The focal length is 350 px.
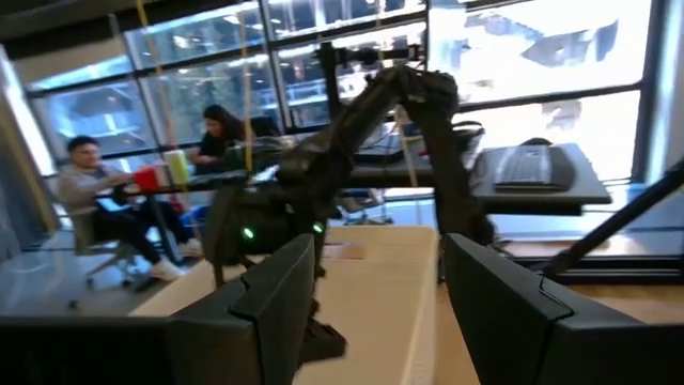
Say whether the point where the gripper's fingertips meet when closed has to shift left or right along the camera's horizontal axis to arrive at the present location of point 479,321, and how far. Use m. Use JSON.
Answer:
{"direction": "right", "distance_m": 0.022}

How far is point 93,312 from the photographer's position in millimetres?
2385

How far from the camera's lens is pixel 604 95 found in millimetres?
2849

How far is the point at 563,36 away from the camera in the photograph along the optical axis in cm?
280.6

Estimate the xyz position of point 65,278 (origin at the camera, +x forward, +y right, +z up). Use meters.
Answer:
(2.936, -2.397, -0.711)

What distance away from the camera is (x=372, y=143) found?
3.972 ft

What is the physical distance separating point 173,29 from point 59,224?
92.34 inches

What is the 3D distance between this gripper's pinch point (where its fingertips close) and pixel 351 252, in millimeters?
385

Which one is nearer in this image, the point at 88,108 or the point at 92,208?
the point at 92,208

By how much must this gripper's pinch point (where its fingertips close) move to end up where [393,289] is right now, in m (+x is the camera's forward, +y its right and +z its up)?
(0.350, 0.055, -0.105)

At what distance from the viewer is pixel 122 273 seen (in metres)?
2.877

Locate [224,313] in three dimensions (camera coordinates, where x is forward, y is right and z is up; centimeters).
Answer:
(6.1, -2.1, -2.1)

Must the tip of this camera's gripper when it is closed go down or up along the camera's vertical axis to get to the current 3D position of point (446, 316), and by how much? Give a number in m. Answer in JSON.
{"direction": "down", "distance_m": 0.194}

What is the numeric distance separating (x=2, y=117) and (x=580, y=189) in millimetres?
4584

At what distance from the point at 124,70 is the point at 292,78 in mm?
1653

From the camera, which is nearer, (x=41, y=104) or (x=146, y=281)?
(x=146, y=281)

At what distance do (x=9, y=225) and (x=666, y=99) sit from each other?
574.6 cm

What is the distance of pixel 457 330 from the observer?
571 millimetres

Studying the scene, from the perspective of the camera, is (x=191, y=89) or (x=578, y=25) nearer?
(x=578, y=25)

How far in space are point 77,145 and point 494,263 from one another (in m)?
3.419

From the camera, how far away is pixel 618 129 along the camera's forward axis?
2.892m

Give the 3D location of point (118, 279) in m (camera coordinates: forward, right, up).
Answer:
(2.799, -1.854, -0.686)

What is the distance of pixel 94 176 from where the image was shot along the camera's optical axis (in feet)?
8.699

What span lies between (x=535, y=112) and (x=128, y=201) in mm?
3349

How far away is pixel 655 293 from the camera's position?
587mm
